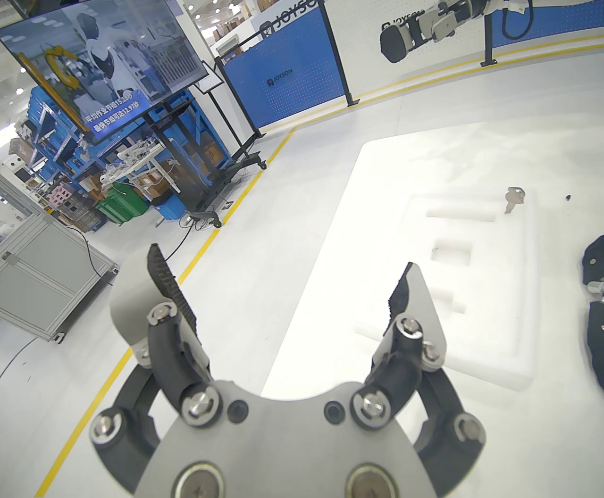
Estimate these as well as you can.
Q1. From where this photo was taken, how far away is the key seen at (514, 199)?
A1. 33.1 cm.

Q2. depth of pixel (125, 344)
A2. 156.0 cm.

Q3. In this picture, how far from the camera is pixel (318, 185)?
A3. 187.6 cm.

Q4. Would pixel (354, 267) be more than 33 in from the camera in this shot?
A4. No.

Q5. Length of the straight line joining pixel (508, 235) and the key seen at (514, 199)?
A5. 7.8 cm.

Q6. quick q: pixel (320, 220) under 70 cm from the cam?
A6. No.

